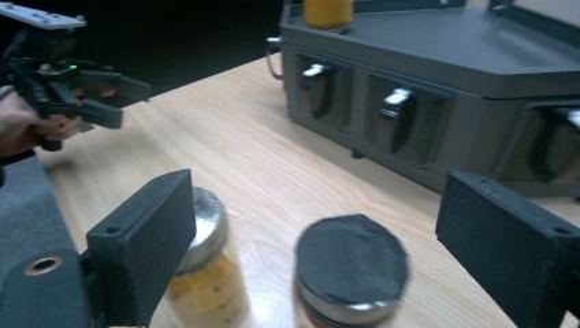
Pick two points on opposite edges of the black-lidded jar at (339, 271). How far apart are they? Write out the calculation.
True size: about 5.2 cm
Opposite edges: (294, 271), (408, 271)
Size in the image = 408 - 294 = 114 px
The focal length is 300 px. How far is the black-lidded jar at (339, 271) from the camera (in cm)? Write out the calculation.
Distance = focal length * true size / size in the image = 300 * 5.2 / 114 = 13.7 cm
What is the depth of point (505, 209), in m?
0.073
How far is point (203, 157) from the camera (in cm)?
39.0
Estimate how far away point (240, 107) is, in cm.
50.2
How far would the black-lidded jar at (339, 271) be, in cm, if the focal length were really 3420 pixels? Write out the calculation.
Distance = focal length * true size / size in the image = 3420 * 5.2 / 114 = 156.0 cm
